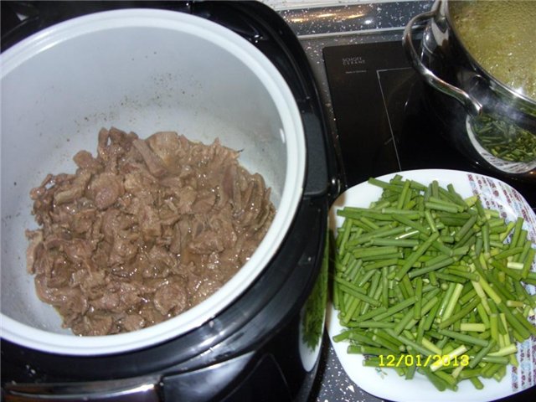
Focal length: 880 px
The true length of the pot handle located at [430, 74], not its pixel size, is 10.0 cm.
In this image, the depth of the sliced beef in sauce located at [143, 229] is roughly 70.1 cm.
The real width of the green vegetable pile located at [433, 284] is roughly 20.1 cm.
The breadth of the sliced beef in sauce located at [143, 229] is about 19.9 cm.
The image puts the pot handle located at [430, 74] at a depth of 78.4 cm.
